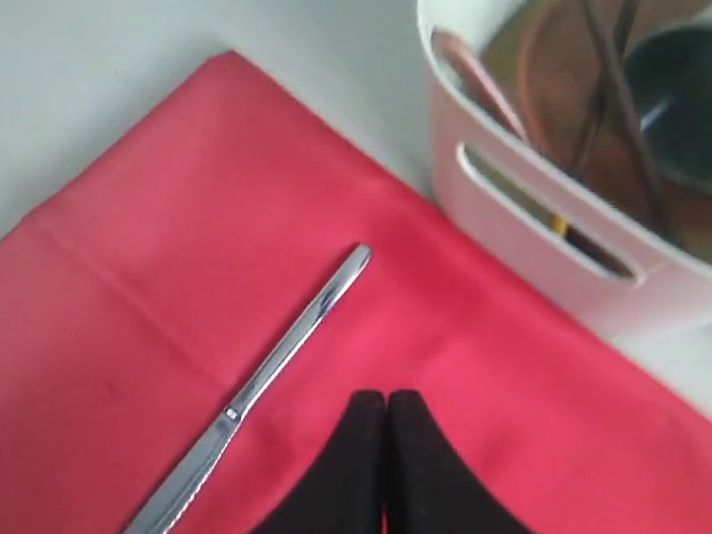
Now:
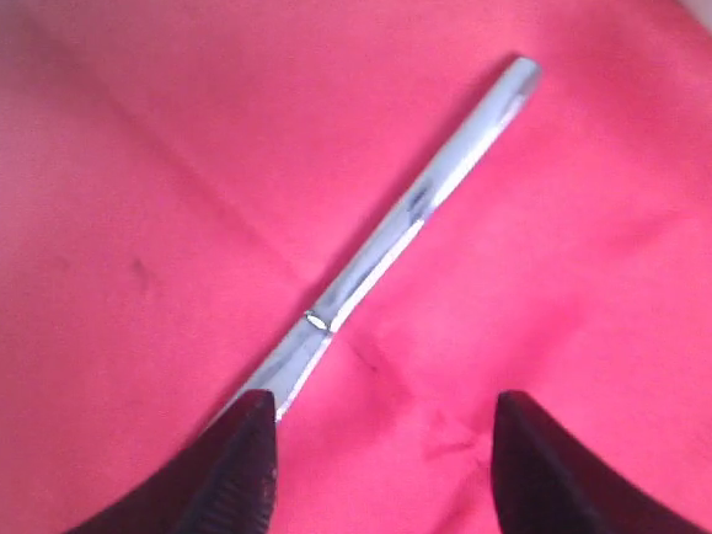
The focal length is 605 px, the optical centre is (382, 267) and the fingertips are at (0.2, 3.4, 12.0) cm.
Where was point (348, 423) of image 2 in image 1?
[252, 479]
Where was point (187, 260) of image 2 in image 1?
[144, 379]
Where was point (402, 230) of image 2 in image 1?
[290, 349]
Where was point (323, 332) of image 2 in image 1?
[235, 420]
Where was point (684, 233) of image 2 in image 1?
[460, 344]
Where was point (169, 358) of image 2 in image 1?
[127, 447]
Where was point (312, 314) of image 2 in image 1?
[230, 409]
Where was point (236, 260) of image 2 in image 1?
[177, 377]
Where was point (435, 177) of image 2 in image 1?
[310, 315]
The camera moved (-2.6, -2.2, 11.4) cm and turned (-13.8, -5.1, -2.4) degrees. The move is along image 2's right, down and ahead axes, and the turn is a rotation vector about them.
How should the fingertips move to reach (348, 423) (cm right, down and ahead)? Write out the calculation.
In image 1: (252, 479)
Lens distortion: small
With the camera's turn undone = (252, 479) rotated by (13.8, 5.1, 2.4) degrees = (308, 319)
Shift in y = 319 − 423 = -104 px
Pixels from centre = 319 − 267 = 52 px
Depth = (focal length × move down − pixels from centre × move ahead) / shift = (605 × (-2.2) − 52 × 11.4) / (-104) = (-1331 − 592.8) / (-104) = -1923.8 / (-104) = 18.5 cm
Right of the camera = (x − centre x) × depth / focal length = (348 − 382) × 18.5 / 605 = -1.0 cm
Down from the camera = (y − centre y) × depth / focal length = (423 − 267) × 18.5 / 605 = 4.8 cm
From the fingertips = (right, down, depth) − fingertips = (-1.0, 4.8, 18.5) − (0.2, 3.4, 12.0) = (-1.2, 1.4, 6.5) cm
Between the fingers? no
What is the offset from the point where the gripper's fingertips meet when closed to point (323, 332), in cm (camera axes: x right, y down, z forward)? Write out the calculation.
In image 1: (235, 420)
Lens distortion: small
With the camera's turn undone = (235, 420) rotated by (13.8, 5.1, 2.4) degrees = (292, 265)
Shift in y = 265 − 332 = -67 px
Pixels from centre = 265 − 267 = -2 px
Depth = (focal length × move down − pixels from centre × move ahead) / shift = (605 × (-2.2) − (-2) × 11.4) / (-67) = (-1331 − (-22.8)) / (-67) = -1308.2 / (-67) = 19.5 cm
Right of the camera = (x − centre x) × depth / focal length = (323 − 382) × 19.5 / 605 = -1.9 cm
Down from the camera = (y − centre y) × depth / focal length = (332 − 267) × 19.5 / 605 = 2.1 cm
From the fingertips = (right, down, depth) − fingertips = (-1.9, 2.1, 19.5) − (0.2, 3.4, 12.0) = (-2.1, -1.3, 7.5) cm
Between the fingers? no
